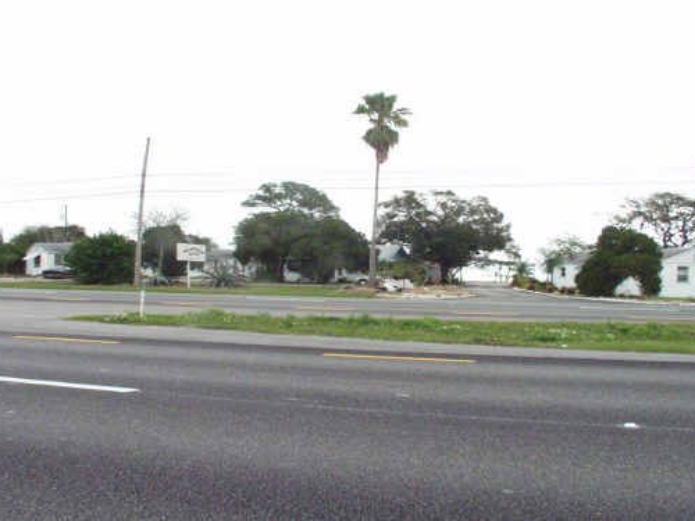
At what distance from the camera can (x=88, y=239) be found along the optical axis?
135 ft

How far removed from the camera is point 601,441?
15.1 ft

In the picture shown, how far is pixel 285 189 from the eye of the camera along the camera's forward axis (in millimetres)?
61790

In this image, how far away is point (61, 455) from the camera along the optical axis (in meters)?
4.19

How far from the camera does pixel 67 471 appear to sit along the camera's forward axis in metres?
3.85

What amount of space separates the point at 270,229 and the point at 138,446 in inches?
2041

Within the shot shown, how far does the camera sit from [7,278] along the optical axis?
54434 millimetres

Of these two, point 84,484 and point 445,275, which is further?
point 445,275

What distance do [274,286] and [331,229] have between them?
13185 millimetres

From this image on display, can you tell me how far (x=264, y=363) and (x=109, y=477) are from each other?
4.86 m

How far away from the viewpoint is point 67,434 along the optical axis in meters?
4.69

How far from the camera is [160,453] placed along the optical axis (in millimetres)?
4237

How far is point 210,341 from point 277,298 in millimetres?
16595

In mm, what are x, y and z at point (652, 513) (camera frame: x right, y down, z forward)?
(1981, 1643, 3226)

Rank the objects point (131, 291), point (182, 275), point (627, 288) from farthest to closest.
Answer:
point (182, 275) > point (627, 288) > point (131, 291)

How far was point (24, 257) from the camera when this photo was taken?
68.7 metres

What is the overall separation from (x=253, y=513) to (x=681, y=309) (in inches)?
1098

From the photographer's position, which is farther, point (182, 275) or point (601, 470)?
point (182, 275)

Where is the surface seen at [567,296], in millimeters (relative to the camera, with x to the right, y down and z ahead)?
(16609, 2726, 37634)

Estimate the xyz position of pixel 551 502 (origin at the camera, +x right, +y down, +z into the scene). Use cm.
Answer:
(138, 163, 338)

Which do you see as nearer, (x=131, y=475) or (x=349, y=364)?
(x=131, y=475)

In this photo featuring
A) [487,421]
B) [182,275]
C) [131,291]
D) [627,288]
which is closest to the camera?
[487,421]

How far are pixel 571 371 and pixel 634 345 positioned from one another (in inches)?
153
